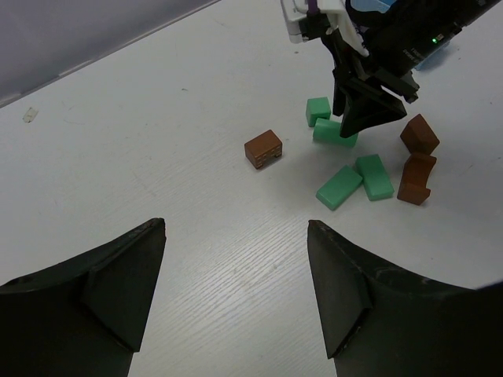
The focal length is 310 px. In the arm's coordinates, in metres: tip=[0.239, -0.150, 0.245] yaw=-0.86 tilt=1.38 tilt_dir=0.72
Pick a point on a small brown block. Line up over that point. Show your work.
Small brown block: pixel (264, 148)
Going straight down, the gripper lands at: (251, 303)
Error right in the picture ≈ 0.020 m
Error up in the picture ≈ 0.193 m
Picture right, in the arm's axes = (cos(yaw), sin(yaw)) = (cos(-0.86), sin(-0.86)) = (0.652, -0.758)
Picture up, in the arm's axes = (-sin(yaw), cos(yaw)) = (0.758, 0.652)
Move = error right · picture right + error up · picture up = 0.020 · (0.652, -0.758) + 0.193 · (0.758, 0.652) = (0.159, 0.111) m
Goal = tip + move = (0.239, -0.150) + (0.159, 0.111) = (0.398, -0.039) m
Distance to move = √(0.159² + 0.111²) = 0.194 m
Lined up before the move (within 0.02 m)? 0.194 ≥ 0.02, so no
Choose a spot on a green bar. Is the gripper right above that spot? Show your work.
Green bar: pixel (327, 129)
Going straight down, the gripper lands at: (251, 303)
Error right in the picture ≈ 0.108 m
Error up in the picture ≈ 0.225 m
Picture right, in the arm's axes = (cos(yaw), sin(yaw)) = (cos(-0.86), sin(-0.86)) = (0.652, -0.758)
Picture up, in the arm's axes = (-sin(yaw), cos(yaw)) = (0.758, 0.652)
Move = error right · picture right + error up · picture up = 0.108 · (0.652, -0.758) + 0.225 · (0.758, 0.652) = (0.241, 0.065) m
Goal = tip + move = (0.239, -0.150) + (0.241, 0.065) = (0.480, -0.085) m
Distance to move = √(0.241² + 0.065²) = 0.250 m
Lined up (within 0.02 m)? 0.250 ≥ 0.02, so no
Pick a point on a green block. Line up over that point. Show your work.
Green block: pixel (346, 181)
Going straight down, the gripper lands at: (251, 303)
Error right in the picture ≈ 0.126 m
Error up in the picture ≈ 0.148 m
Picture right, in the arm's axes = (cos(yaw), sin(yaw)) = (cos(-0.86), sin(-0.86)) = (0.652, -0.758)
Picture up, in the arm's axes = (-sin(yaw), cos(yaw)) = (0.758, 0.652)
Move = error right · picture right + error up · picture up = 0.126 · (0.652, -0.758) + 0.148 · (0.758, 0.652) = (0.194, 0.001) m
Goal = tip + move = (0.239, -0.150) + (0.194, 0.001) = (0.433, -0.149) m
Distance to move = √(0.194² + 0.001²) = 0.194 m
Lined up before the move (within 0.02 m)? 0.194 ≥ 0.02, so no
